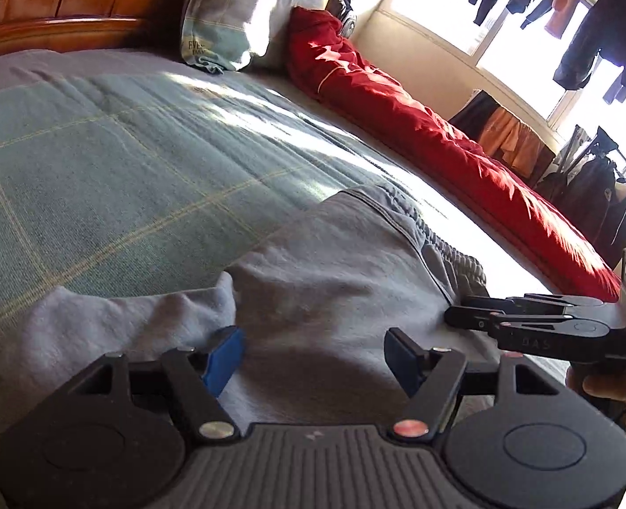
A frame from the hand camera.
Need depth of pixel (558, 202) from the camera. approx. 147.5 centimeters
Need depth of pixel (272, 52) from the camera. approx. 74.8 centimeters
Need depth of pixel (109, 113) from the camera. approx. 27.1 centimeters
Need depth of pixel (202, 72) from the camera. approx. 53.6 centimeters
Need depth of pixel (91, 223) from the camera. approx. 17.2 centimeters
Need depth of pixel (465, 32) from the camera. approx. 179.3 centimeters
